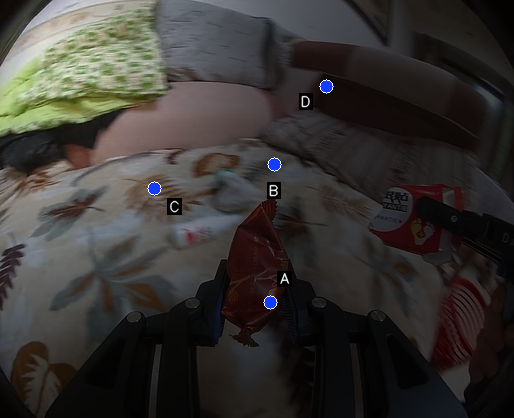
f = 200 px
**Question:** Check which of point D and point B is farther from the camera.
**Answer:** point D

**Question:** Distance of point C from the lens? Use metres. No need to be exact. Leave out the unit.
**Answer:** 0.32

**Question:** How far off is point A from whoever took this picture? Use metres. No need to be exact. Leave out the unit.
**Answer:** 0.08

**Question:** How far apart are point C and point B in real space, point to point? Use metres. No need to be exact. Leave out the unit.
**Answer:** 0.31

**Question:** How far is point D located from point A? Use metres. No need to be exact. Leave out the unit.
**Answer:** 0.94

